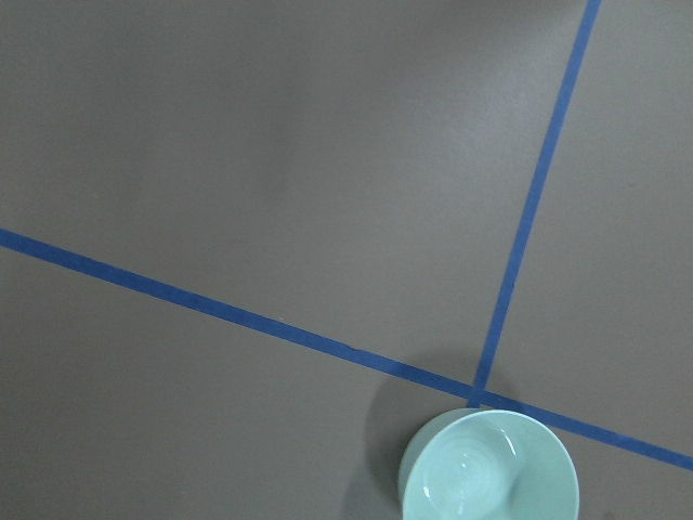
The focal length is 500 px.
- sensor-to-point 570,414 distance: 15 inches
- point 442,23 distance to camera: 14 inches
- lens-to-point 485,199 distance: 14 inches
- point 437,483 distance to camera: 14 inches
